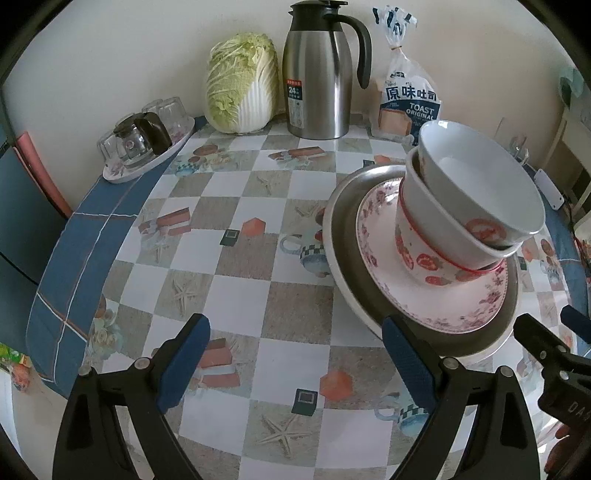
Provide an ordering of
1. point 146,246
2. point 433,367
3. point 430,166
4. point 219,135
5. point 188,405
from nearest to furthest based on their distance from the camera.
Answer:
point 433,367 < point 430,166 < point 188,405 < point 146,246 < point 219,135

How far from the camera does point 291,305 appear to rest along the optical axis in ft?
0.72

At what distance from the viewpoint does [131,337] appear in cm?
20.3

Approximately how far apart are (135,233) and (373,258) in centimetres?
33.1

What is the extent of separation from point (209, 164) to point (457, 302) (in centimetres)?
41.2

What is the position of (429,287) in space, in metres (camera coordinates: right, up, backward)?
(0.130, -0.032, -0.189)

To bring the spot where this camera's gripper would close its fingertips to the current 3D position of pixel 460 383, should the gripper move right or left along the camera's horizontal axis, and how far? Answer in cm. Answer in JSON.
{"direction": "right", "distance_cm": 5.8}

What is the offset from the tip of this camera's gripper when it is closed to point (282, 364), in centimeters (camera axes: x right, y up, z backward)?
(-1.1, -6.6, -5.9)

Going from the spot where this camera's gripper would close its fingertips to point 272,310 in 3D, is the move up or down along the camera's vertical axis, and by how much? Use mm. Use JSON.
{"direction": "down", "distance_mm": 21}

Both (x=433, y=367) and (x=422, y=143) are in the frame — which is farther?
(x=422, y=143)

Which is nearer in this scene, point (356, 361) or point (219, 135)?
point (356, 361)

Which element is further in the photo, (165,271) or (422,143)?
(165,271)

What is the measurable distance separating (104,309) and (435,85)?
64.3 cm

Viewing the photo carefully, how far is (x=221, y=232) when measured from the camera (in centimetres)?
27.6

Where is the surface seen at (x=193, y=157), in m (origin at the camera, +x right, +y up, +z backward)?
(-0.196, 0.186, -0.379)

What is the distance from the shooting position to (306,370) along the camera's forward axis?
18.6 cm

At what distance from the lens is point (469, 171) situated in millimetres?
138

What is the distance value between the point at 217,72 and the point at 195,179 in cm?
19.7

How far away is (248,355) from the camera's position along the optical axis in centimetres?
19.5

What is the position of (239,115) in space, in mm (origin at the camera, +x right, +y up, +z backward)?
(-99, 250, -348)

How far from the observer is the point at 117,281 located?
0.799 ft

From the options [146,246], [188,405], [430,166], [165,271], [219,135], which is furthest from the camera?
[219,135]

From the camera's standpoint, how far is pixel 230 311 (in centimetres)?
22.0

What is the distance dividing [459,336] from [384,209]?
15.1 cm

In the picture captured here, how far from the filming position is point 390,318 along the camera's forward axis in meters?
0.10

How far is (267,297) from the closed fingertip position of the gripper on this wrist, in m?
0.10

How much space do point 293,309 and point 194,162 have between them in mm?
327
